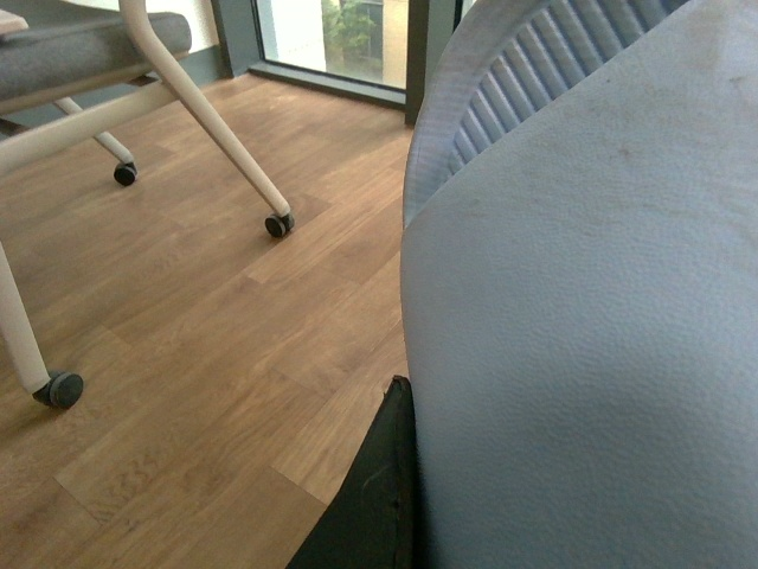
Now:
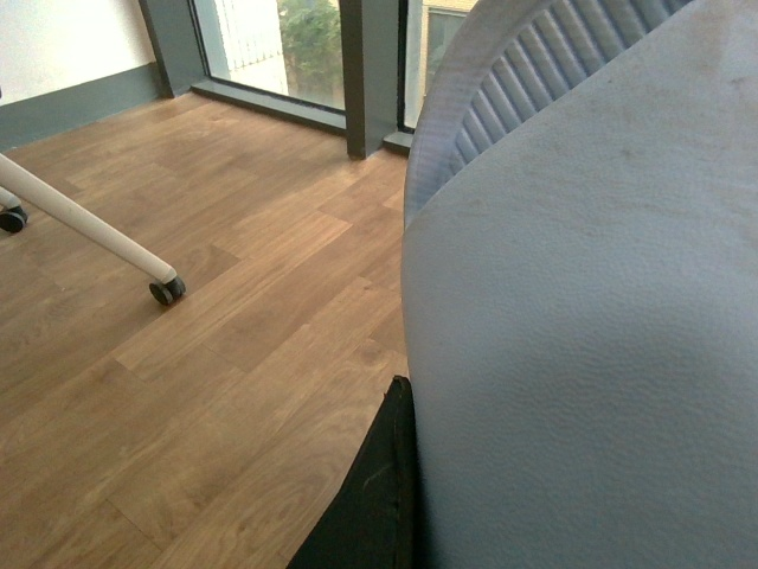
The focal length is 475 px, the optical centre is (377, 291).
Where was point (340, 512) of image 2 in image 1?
on the gripper
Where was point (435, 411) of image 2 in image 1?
on the gripper
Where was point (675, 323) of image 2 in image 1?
moved
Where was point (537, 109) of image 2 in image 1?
on the gripper
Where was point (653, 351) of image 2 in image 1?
moved
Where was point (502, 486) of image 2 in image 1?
on the gripper
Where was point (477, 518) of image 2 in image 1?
on the gripper
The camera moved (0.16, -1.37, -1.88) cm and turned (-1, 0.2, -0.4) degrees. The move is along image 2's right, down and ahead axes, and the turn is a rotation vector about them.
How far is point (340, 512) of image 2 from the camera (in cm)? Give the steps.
Same point in image 1: it moves with the camera, so can't triangulate
Estimated depth ~ 6.5 cm
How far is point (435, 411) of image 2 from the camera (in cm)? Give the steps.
Same point in image 1: it moves with the camera, so can't triangulate
Estimated depth ~ 7.5 cm
